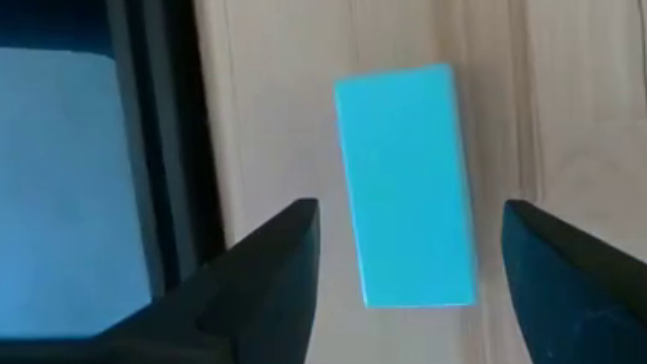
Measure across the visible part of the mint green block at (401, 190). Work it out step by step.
True size ≈ 2.8 cm
Opposite edges: (348, 198), (468, 182)
Size in pixels = √((468 − 348)² + (198 − 182)²) = 121 px
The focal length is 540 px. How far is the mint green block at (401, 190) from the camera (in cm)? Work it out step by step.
Depth = focal length × true size ÷ size in pixels = 540 × 2.8 ÷ 121 = 12.5 cm
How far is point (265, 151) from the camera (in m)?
0.16
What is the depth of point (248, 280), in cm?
6.7
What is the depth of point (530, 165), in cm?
14.0
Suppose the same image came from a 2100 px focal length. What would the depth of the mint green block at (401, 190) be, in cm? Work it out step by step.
Depth = focal length × true size ÷ size in pixels = 2100 × 2.8 ÷ 121 = 48.6 cm
